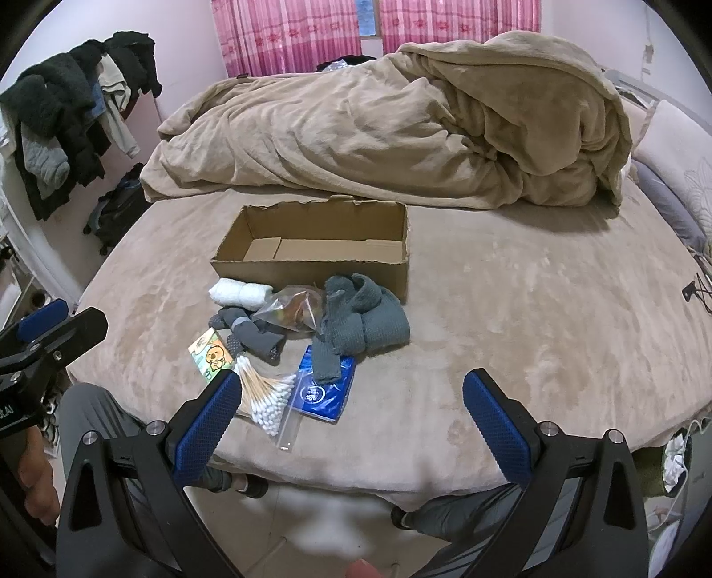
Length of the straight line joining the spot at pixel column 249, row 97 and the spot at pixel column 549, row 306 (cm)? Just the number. 81.2
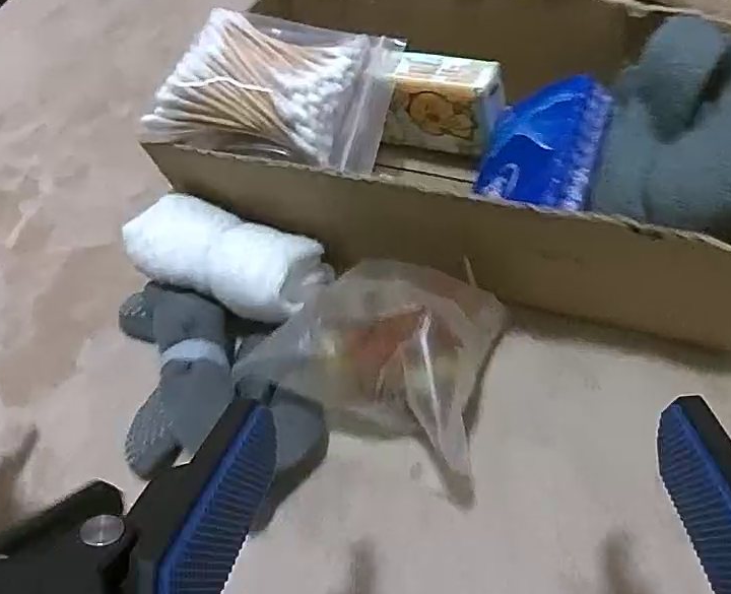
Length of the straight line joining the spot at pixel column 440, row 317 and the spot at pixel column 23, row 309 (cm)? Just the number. 23.3
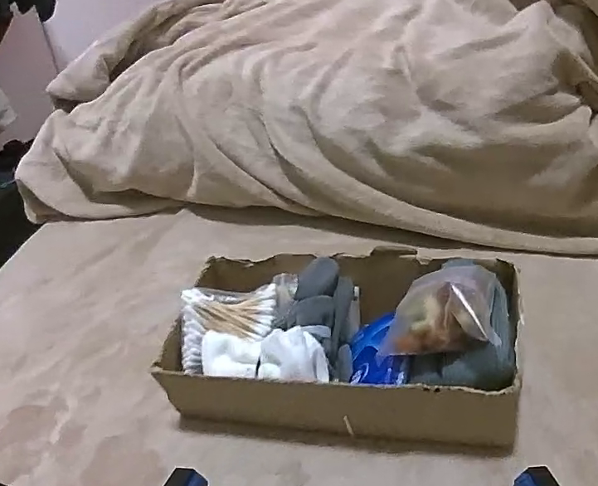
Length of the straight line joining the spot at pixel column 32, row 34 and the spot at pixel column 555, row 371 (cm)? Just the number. 206.2
